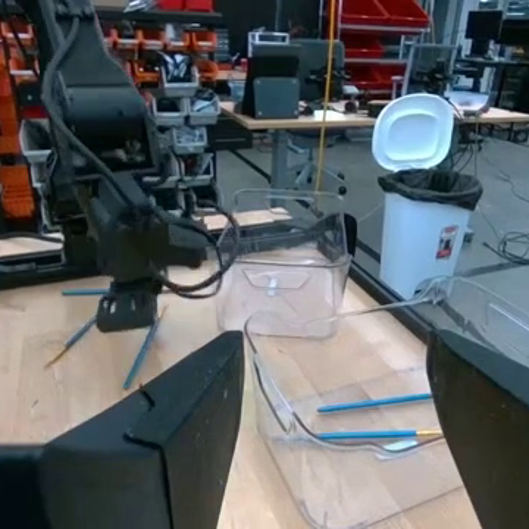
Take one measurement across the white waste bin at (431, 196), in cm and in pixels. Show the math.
True size: about 41.9 cm
Edges: (385, 198), (480, 192)
Size in pixels = sqrt((480 - 385)^2 + (198 - 192)^2) = 95 px
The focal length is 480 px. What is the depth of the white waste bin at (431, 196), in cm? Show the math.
Distance = focal length * true size / size in pixels = 480 * 41.9 / 95 = 211.7 cm
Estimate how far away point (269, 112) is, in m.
2.36
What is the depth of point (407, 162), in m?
2.30
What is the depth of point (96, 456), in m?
0.04
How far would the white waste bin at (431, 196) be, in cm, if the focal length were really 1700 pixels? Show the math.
Distance = focal length * true size / size in pixels = 1700 * 41.9 / 95 = 749.8 cm
